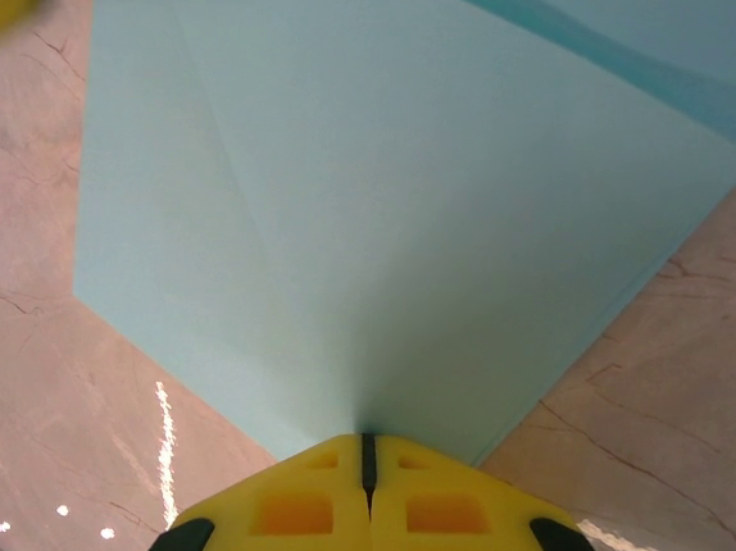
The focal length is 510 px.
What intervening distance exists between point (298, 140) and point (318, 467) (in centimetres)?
5.0

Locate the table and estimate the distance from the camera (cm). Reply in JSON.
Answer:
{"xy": [678, 388], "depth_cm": 6.4}

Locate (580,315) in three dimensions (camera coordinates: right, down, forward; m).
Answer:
(0.028, 0.005, 0.066)

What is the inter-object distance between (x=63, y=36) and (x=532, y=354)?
9.7 centimetres

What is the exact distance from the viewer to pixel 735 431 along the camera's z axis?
0.063m

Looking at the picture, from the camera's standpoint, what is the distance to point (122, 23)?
0.082m

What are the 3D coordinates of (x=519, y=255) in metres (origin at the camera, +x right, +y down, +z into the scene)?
(0.020, -0.003, 0.067)

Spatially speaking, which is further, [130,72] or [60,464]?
[60,464]

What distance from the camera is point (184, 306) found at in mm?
103

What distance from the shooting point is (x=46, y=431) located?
0.513 feet

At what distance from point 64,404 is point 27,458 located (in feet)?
0.161

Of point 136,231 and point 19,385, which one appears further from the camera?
point 19,385

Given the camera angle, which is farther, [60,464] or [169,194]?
[60,464]

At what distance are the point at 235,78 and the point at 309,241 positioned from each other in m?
0.027

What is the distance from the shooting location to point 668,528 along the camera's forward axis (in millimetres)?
73

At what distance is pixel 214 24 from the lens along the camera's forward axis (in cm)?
7.5

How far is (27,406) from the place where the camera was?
0.512 feet

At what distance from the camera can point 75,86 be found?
0.093 m
